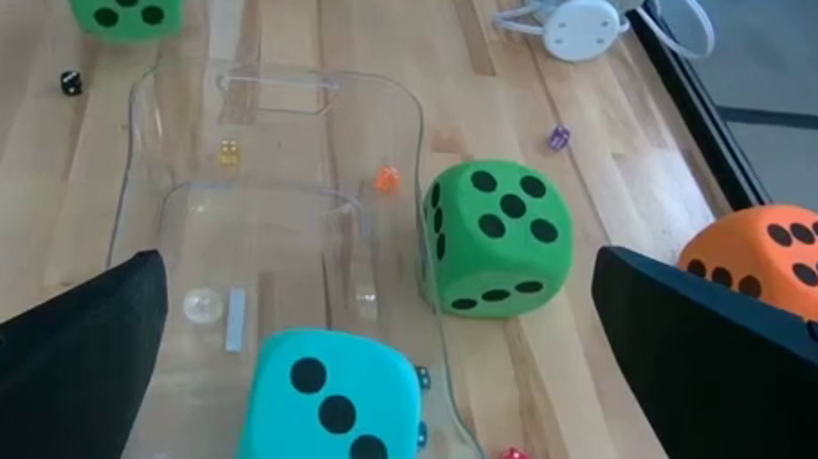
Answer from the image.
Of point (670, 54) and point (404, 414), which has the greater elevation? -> It's point (404, 414).
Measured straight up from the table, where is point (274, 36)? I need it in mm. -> It's 0 mm up.
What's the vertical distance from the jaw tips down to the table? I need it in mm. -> I'd estimate 254 mm.
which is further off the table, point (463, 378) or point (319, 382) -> Point (319, 382) is higher.
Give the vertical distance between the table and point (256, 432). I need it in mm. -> It's 82 mm up.
